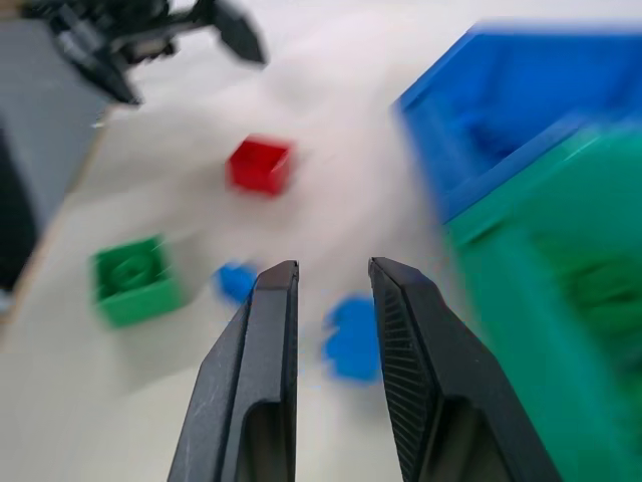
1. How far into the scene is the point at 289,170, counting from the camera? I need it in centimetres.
I'd estimate 24.4 cm.
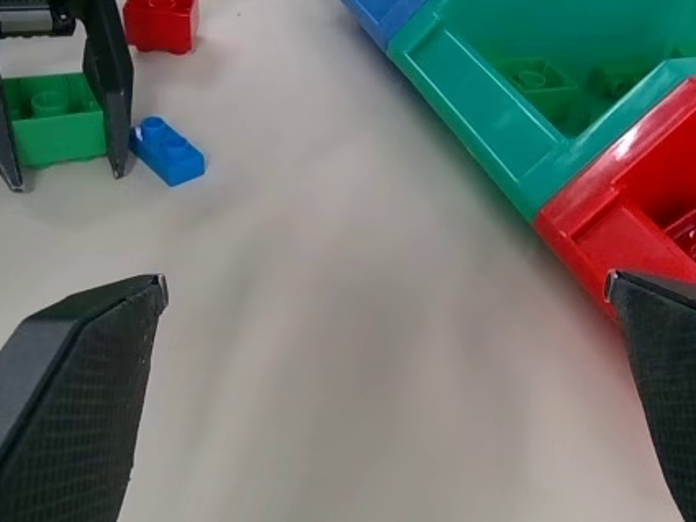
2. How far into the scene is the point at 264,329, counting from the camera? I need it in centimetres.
I'd estimate 20.3 cm.
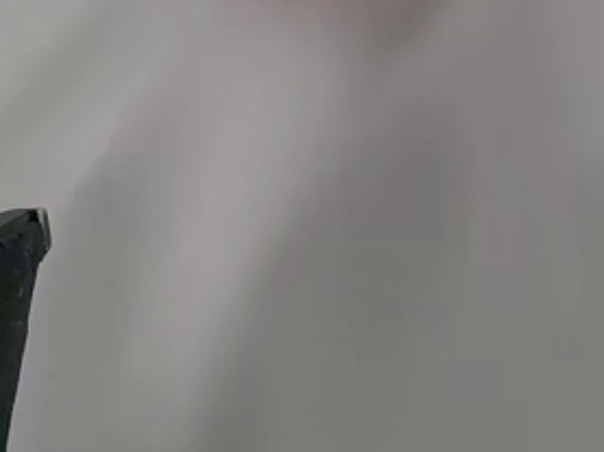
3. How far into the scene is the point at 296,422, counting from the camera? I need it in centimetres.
I'd estimate 12.2 cm.
